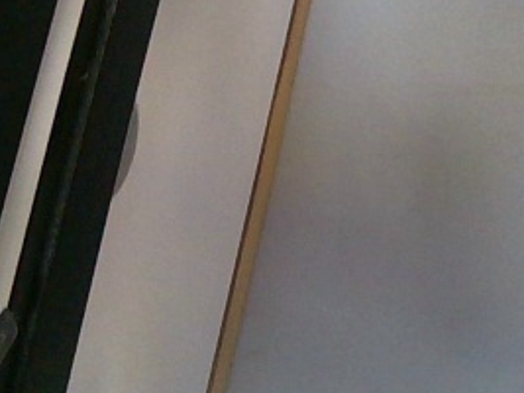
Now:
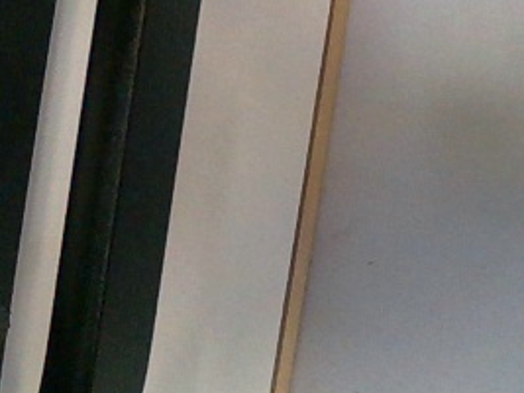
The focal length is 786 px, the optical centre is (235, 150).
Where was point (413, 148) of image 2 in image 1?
[325, 280]
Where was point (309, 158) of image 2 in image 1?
[235, 282]
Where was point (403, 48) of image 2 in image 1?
[322, 192]
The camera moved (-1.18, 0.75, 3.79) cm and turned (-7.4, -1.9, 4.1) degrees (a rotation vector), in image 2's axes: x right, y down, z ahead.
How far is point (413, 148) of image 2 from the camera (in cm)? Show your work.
Match in image 1: (325, 280)
Lens distortion: small
Corrected for the turn = (325, 280) rotated by (7.4, 1.9, -4.1) degrees = (356, 170)
Disparity in x = 356 - 413 = -57 px
Pixels from centre = 356 - 235 = 121 px
Depth = (focal length × move right - pixels from centre × move ahead) / disparity = (786 × (-1.18) - 121 × 3.79) / (-57) = (-927.48 - 458.59) / (-57) = -1386.07 / (-57) = 24.3 cm
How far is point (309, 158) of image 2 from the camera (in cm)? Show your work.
Match in image 1: (235, 282)
Lens distortion: small
Corrected for the turn = (235, 282) rotated by (7.4, 1.9, -4.1) degrees = (267, 178)
Disparity in x = 267 - 309 = -42 px
Pixels from centre = 267 - 235 = 32 px
Depth = (focal length × move right - pixels from centre × move ahead) / disparity = (786 × (-1.18) - 32 × 3.79) / (-42) = (-927.48 - 121.28) / (-42) = -1048.76 / (-42) = 25.0 cm
